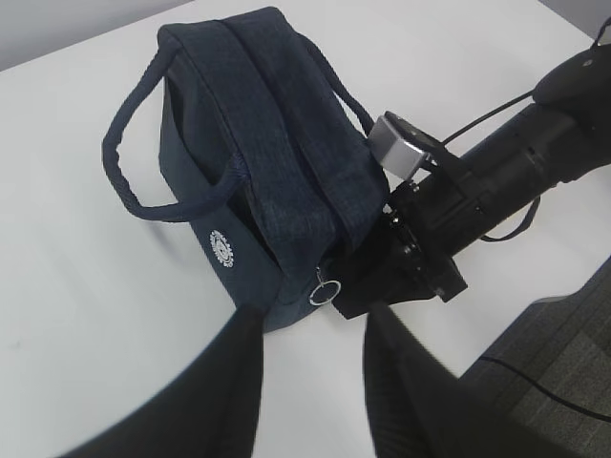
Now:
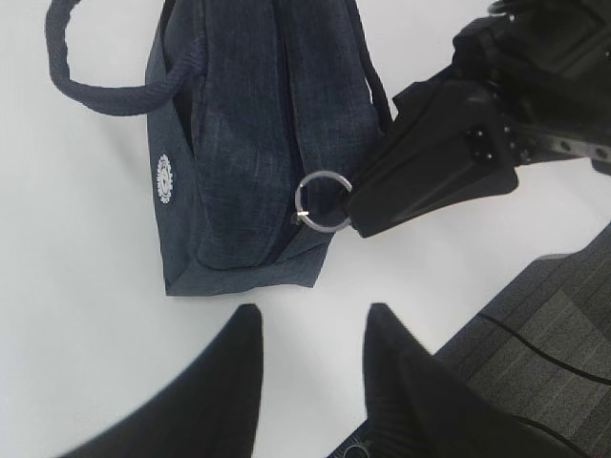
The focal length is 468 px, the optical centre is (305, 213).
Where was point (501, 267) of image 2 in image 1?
[500, 312]
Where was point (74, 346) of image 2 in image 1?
[107, 401]
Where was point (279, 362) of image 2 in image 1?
[293, 410]
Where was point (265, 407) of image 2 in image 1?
[282, 455]
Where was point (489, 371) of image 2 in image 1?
[515, 420]
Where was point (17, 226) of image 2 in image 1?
[56, 293]
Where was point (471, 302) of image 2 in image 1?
[473, 347]
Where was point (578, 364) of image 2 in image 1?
[606, 408]
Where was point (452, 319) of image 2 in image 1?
[457, 363]
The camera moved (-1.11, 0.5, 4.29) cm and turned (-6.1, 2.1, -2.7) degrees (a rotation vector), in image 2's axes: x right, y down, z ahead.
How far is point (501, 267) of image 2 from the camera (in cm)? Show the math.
Match in image 1: (500, 312)
Lens distortion: small
Corrected for the turn = (500, 312) rotated by (6.1, -2.1, 2.7) degrees = (473, 268)
Disparity in x = 473 - 501 = -28 px
Pixels from centre = 473 - 305 = 168 px
Depth = (focal length · move right - pixels from centre · move ahead) / disparity = (468 · (-1.11) - 168 · 4.29) / (-28) = (-519.48 - 720.72) / (-28) = -1240.2 / (-28) = 44.3 cm
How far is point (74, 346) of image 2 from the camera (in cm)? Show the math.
Match in image 1: (107, 401)
Lens distortion: small
Corrected for the turn = (107, 401) rotated by (6.1, -2.1, 2.7) degrees = (86, 338)
Disparity in x = 86 - 74 = 12 px
Pixels from centre = 86 - 305 = -219 px
Depth = (focal length · move right - pixels from centre · move ahead) / disparity = (468 · (-1.11) - (-219) · 4.29) / 12 = (-519.48 - (-939.51)) / 12 = 420.03 / 12 = 35.0 cm
